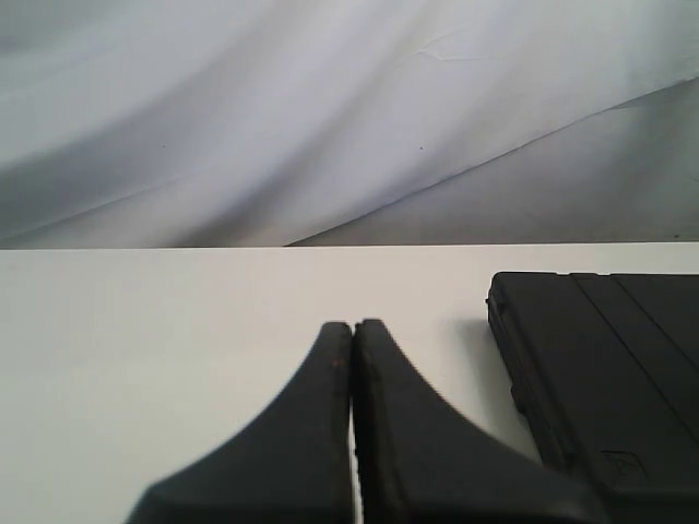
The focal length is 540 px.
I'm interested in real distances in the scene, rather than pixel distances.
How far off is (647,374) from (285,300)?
34.3cm

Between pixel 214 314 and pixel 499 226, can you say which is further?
pixel 499 226

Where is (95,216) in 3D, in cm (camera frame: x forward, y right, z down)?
(94.3, -43.9, -3.7)

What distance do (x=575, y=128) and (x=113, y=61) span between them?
768mm

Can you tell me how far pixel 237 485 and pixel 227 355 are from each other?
0.45 metres

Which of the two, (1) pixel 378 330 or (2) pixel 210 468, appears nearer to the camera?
(2) pixel 210 468

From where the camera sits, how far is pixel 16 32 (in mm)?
848

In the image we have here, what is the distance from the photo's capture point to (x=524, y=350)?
16.26 inches

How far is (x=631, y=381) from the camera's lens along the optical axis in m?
0.37

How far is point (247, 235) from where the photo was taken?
0.97 metres

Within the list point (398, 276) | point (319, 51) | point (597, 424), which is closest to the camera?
point (597, 424)

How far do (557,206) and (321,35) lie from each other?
0.52 metres

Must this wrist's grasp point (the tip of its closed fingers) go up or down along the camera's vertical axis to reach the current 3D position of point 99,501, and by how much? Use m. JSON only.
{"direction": "down", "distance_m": 0.137}

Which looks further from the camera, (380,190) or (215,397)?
(380,190)

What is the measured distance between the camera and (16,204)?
3.031 ft

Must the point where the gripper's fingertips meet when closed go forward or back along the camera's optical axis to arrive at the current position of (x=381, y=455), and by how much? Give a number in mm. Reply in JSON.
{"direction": "back", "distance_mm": 52}

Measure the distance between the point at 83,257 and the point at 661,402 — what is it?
637 mm

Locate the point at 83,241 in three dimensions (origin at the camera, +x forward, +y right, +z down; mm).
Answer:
(962, -468, 7)

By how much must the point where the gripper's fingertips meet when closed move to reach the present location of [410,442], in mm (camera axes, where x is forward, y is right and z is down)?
(-51, 6, -6)

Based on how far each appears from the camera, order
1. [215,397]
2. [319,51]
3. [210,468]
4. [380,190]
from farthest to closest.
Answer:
[380,190]
[319,51]
[215,397]
[210,468]

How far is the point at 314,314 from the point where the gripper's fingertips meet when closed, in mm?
437

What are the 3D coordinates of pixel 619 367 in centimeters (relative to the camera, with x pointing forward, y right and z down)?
(38.2, 19.1, 9.1)

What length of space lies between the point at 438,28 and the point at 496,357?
1.914ft

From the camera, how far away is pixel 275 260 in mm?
672

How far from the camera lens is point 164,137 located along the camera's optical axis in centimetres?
89.3

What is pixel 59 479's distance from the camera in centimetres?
36.3

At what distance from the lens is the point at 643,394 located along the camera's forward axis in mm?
354
